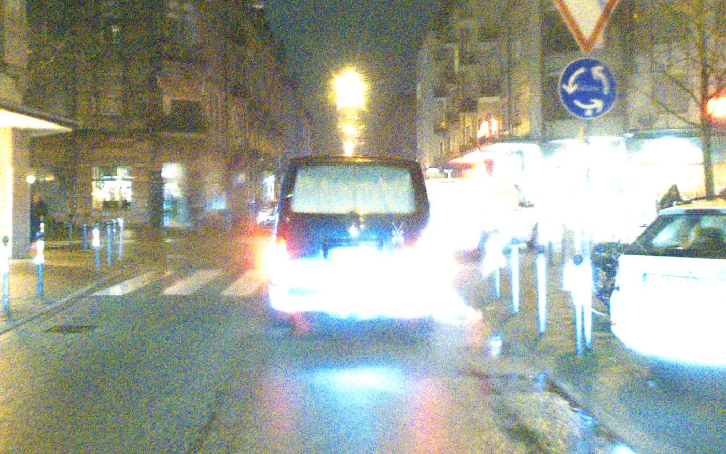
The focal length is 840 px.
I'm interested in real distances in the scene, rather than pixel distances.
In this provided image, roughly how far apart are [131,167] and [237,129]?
1847 cm

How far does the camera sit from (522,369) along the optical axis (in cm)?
804

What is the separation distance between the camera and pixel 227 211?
51.9 metres

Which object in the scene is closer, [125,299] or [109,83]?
[125,299]

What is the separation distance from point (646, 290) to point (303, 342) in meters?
3.60

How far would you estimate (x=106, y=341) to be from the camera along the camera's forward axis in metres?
9.13

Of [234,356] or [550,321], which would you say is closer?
[234,356]

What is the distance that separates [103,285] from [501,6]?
861 cm

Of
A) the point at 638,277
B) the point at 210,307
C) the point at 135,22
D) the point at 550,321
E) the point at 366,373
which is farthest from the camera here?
the point at 135,22

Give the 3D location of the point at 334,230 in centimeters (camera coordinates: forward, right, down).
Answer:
(868, -30, 4)

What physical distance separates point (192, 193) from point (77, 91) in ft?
24.5

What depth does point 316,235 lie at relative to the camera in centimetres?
869

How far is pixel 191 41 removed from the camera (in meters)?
43.1

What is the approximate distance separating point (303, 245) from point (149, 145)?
34661 mm

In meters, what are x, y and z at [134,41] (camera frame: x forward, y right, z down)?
(41.53, -11.41, -8.81)

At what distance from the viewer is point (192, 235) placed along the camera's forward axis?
36.3 meters

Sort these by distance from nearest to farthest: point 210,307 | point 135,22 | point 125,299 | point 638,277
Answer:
point 638,277 → point 210,307 → point 125,299 → point 135,22

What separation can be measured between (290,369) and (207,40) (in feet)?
132

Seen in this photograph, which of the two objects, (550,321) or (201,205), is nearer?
(550,321)

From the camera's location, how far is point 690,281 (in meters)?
6.39

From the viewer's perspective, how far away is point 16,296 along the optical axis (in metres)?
10.8

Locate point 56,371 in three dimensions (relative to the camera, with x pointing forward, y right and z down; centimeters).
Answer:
(737, -268, 120)

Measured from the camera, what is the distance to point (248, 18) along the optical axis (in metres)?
65.1
